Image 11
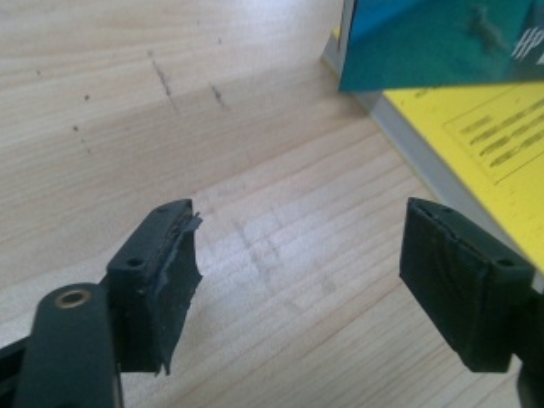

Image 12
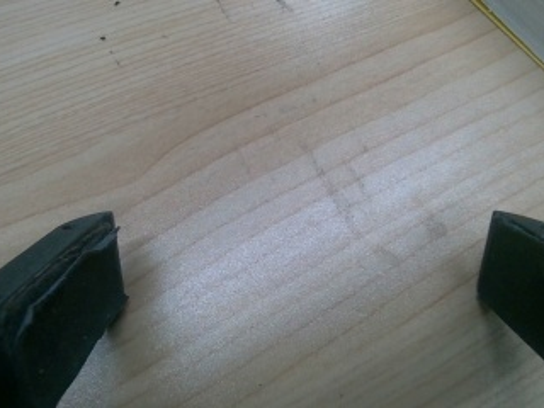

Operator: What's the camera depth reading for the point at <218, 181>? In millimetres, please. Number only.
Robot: 110
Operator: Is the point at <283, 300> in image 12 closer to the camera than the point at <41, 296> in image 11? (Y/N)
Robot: Y.
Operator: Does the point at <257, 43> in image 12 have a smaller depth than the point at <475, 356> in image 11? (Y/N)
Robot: N.
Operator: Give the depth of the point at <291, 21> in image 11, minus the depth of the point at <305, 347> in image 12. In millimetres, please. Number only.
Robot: 113
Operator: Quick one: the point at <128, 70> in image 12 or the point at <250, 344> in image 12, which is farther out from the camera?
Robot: point at <128, 70> in image 12
